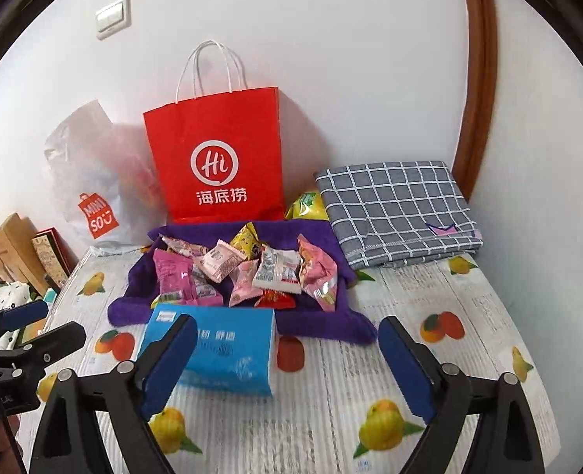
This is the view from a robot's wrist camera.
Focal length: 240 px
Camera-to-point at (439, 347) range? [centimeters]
25.9
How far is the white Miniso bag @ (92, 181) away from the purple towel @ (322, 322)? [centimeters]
45.4
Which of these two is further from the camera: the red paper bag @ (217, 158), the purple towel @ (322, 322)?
red paper bag
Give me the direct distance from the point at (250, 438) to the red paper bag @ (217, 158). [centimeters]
40.1
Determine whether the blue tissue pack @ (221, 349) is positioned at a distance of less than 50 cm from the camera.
Yes.
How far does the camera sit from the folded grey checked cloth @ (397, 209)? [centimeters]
45.1
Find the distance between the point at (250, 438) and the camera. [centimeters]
18.5
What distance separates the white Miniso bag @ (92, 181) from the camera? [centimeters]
31.9
